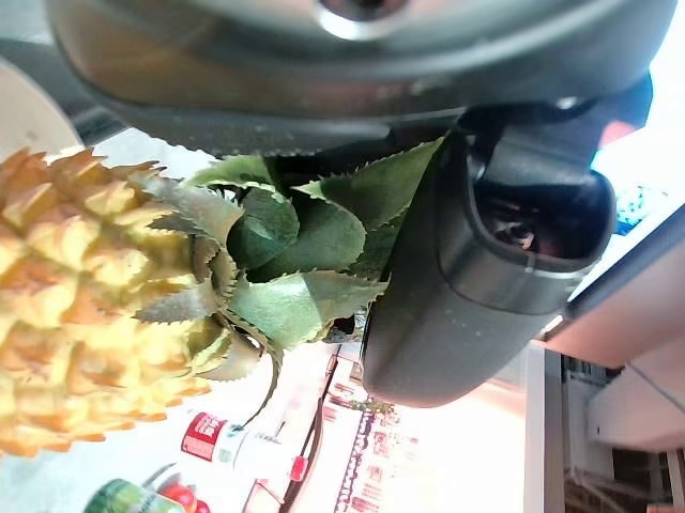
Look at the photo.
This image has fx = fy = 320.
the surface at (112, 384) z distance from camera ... 76mm
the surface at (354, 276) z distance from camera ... 72mm
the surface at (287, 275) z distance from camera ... 72mm
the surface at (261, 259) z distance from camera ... 77mm
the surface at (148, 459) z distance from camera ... 453mm
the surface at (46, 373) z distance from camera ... 74mm
